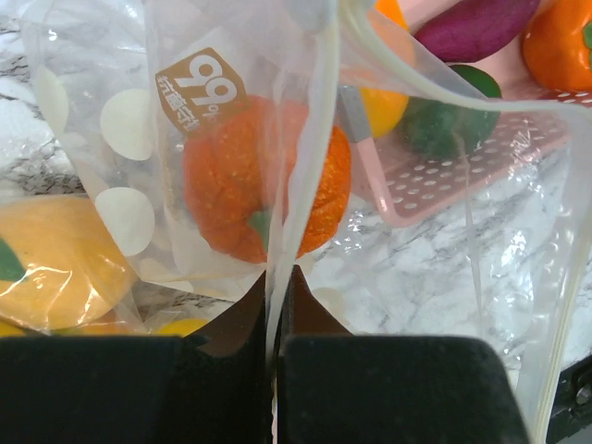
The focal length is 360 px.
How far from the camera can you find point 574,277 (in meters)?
0.435

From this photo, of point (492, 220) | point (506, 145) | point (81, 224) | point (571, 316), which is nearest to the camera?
point (81, 224)

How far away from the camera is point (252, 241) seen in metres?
0.154

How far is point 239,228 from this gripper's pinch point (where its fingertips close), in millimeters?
25

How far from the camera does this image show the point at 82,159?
23.5 centimetres

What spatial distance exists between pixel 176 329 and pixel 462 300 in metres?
0.301

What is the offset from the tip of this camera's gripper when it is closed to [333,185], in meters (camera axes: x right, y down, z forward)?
(0.020, -0.035, -0.008)

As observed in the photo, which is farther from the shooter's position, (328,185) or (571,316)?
(571,316)

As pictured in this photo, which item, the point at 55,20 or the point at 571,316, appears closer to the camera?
the point at 55,20

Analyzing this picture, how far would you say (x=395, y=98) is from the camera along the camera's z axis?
238mm

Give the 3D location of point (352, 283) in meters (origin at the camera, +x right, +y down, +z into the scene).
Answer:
(0.049, 0.052, 0.334)

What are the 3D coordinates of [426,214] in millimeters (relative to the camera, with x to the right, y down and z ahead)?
(82, -8, 233)

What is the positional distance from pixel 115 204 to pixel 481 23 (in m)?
0.278

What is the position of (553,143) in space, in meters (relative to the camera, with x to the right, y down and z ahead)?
(0.183, -0.060, 0.259)

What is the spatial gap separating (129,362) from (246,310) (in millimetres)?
63

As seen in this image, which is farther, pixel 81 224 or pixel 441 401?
pixel 81 224

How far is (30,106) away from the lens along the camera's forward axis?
0.221 metres

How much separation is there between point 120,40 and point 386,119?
0.177 meters

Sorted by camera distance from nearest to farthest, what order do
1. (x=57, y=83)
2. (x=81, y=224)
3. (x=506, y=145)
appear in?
(x=81, y=224)
(x=57, y=83)
(x=506, y=145)

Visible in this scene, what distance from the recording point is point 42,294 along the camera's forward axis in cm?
17.6

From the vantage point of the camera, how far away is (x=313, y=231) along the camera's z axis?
0.144 m

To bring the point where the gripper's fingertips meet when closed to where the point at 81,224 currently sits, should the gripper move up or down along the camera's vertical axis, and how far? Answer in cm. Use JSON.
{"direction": "up", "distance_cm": 2.0}

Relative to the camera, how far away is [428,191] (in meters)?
0.251

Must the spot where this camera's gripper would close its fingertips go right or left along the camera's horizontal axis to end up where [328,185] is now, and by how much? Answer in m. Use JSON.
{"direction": "right", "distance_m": 0.019}

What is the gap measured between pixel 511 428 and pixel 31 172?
28.0 centimetres

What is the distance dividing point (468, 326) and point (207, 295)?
291 millimetres

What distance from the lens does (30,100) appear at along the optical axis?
0.721ft
